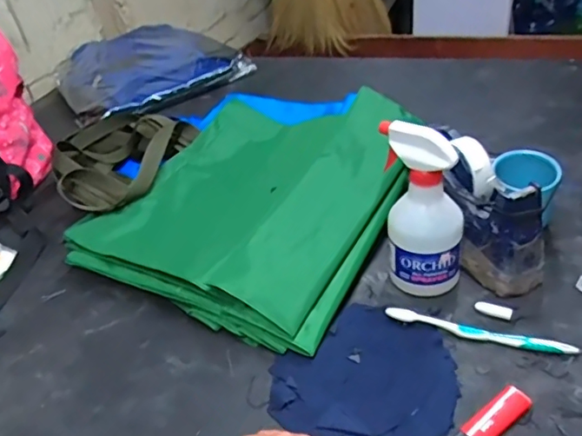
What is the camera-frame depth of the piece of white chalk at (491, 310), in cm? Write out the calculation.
Opposite edges: (474, 305), (512, 315)
Actual span across the line of sight ~ 4.1 cm
Span in the image = sqrt((512 - 474)**2 + (315 - 305)**2) = 39 px
Focal length ~ 530 px
Depth = focal length * actual span / span in the image = 530 * 4.1 / 39 = 55.7 cm
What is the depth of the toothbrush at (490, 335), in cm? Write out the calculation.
Opposite edges: (384, 312), (579, 353)
Actual span across the line of sight ~ 20.0 cm
Span in the image = sqrt((579 - 384)**2 + (353 - 312)**2) = 199 px
Depth = focal length * actual span / span in the image = 530 * 20.0 / 199 = 53.3 cm
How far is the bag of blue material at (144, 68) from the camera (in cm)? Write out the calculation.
Opposite edges: (67, 102), (239, 51)
Actual span across the line of sight ~ 41.1 cm
Span in the image = sqrt((239 - 67)**2 + (102 - 51)**2) = 179 px
Depth = focal length * actual span / span in the image = 530 * 41.1 / 179 = 121.7 cm
